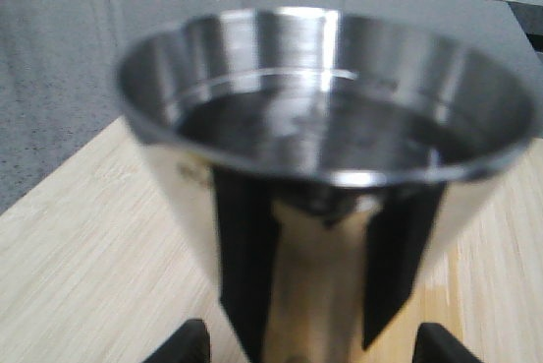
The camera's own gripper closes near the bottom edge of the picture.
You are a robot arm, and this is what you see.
From the current fingertip position, the jigger at pixel (324, 147) is reached by moving 0.002 meters right, 0.050 meters up and 0.001 meters forward.
